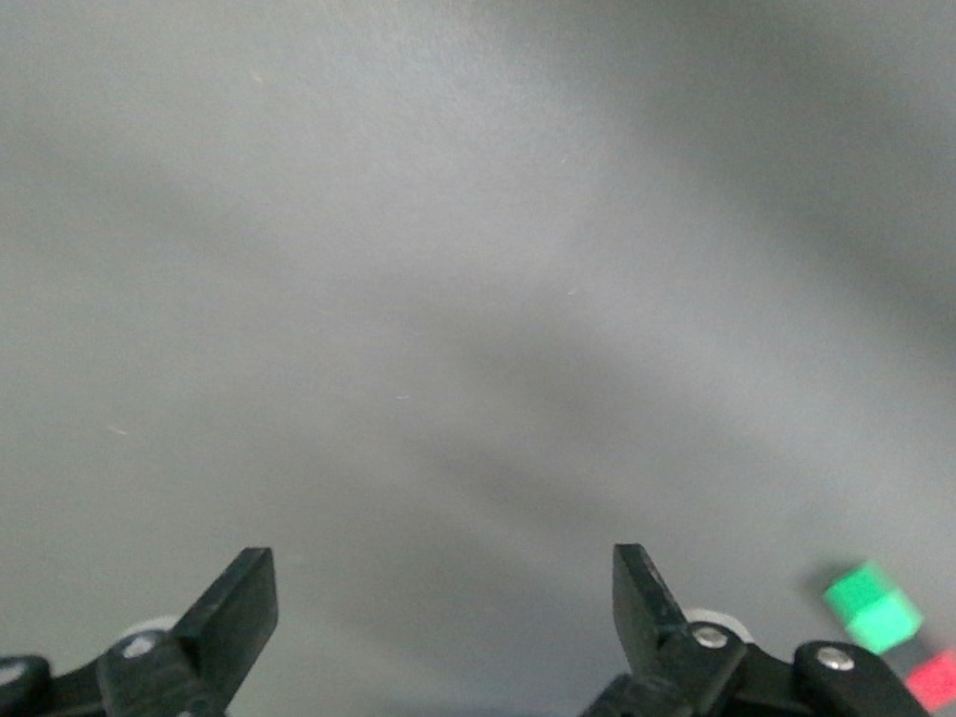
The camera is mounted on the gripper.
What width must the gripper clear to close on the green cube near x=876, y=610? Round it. Just about 2 inches.
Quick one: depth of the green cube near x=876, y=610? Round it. Looks like 17 inches.
